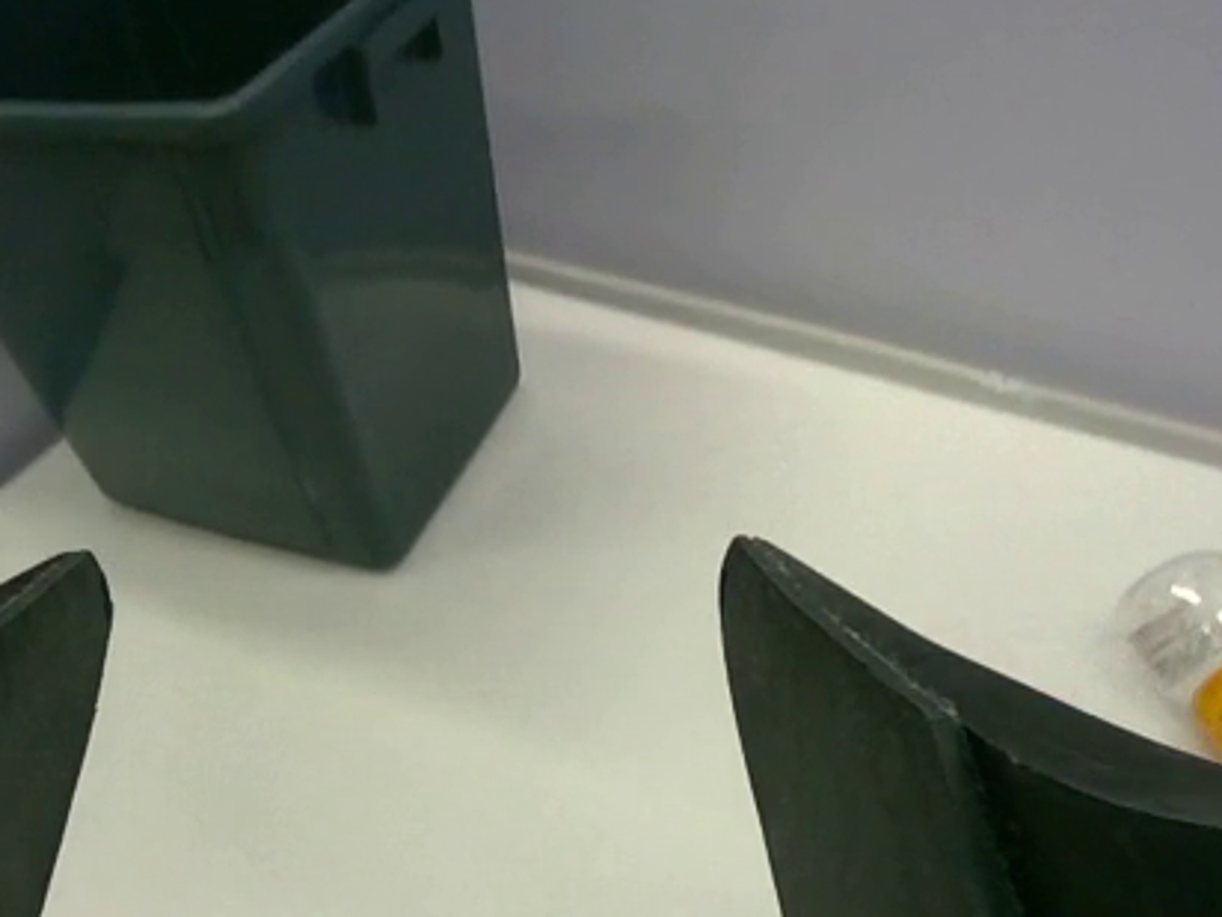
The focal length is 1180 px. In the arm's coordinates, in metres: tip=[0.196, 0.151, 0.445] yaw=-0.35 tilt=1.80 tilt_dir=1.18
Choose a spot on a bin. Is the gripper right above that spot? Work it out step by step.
Bin: at (229, 247)
Where the gripper would land: below the image
Gap right in the image ≈ -0.138 m
Gap up in the image ≈ 0.399 m
Image right, in the arm's axes = (cos(yaw), sin(yaw)) = (cos(-0.35), sin(-0.35)) = (0.939, -0.343)
Image up, in the arm's axes = (-sin(yaw), cos(yaw)) = (0.343, 0.939)
Move = gap right × image right + gap up × image up = -0.138 × (0.939, -0.343) + 0.399 × (0.343, 0.939) = (0.007, 0.422) m
Target = tip + move = (0.196, 0.151) + (0.007, 0.422) = (0.203, 0.573) m
Distance to move = √(0.007² + 0.422²) = 0.422 m
Lined up (within 0.02 m)? 0.422 ≥ 0.02, so no
